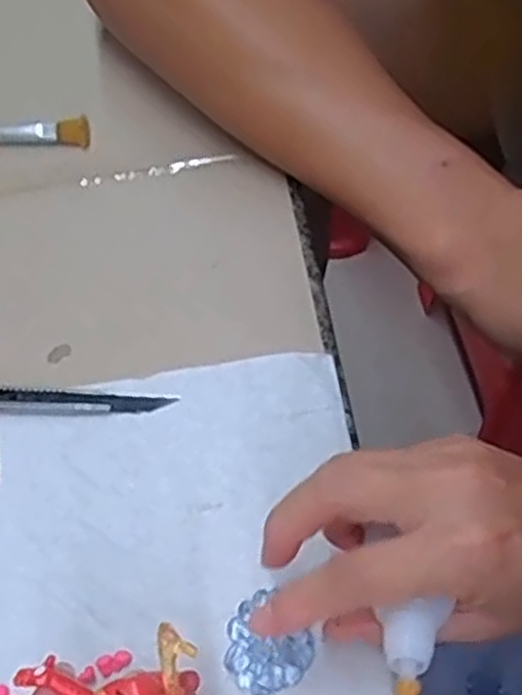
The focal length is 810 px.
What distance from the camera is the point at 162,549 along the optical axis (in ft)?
1.000

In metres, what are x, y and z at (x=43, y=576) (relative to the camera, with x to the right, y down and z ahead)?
(-0.083, 0.088, 0.304)

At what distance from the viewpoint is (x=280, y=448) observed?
32.3cm

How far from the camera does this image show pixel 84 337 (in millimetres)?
366

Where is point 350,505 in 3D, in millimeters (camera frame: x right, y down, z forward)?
(28, 50, 246)

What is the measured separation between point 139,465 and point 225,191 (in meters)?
0.143

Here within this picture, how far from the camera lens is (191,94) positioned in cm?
40.8

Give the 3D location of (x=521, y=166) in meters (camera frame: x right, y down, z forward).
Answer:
(0.209, -0.140, 0.666)

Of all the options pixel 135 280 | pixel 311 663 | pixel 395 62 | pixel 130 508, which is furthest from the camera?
pixel 395 62

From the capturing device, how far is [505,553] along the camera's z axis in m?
0.231

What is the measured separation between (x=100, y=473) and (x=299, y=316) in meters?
0.110

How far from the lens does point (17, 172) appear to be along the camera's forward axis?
42.2 centimetres

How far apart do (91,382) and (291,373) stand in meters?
0.085

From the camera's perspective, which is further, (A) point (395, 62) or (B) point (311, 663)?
(A) point (395, 62)

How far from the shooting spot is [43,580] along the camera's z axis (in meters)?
0.303

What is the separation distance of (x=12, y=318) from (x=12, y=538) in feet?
0.350

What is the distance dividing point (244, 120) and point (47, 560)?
21.8 centimetres

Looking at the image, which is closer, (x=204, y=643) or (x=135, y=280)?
(x=204, y=643)

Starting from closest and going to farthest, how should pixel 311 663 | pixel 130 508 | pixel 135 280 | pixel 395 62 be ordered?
pixel 311 663
pixel 130 508
pixel 135 280
pixel 395 62

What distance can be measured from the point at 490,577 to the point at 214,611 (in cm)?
10.8

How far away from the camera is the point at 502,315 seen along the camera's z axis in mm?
328

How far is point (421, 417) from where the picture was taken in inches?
44.22
